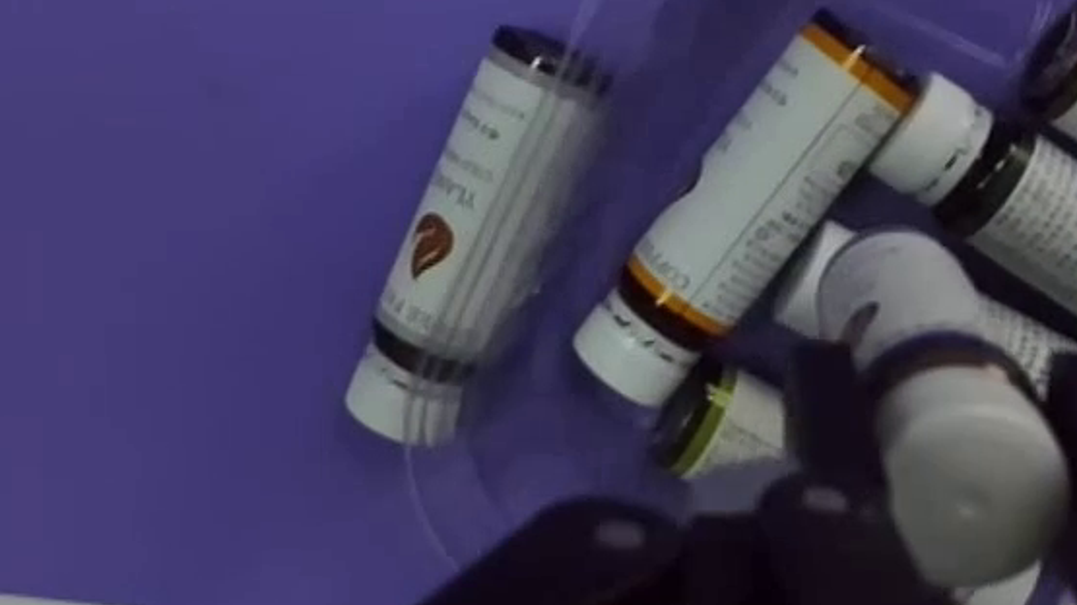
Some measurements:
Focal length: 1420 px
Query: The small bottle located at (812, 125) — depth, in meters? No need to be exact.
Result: About 0.25 meters.
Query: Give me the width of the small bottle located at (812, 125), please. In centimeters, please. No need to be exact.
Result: About 2 centimeters.
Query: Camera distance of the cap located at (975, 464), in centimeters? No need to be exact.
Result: About 15 centimeters.
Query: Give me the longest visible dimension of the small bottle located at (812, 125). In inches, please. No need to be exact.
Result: About 3 inches.
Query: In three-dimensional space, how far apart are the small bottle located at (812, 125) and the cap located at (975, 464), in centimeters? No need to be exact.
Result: About 11 centimeters.
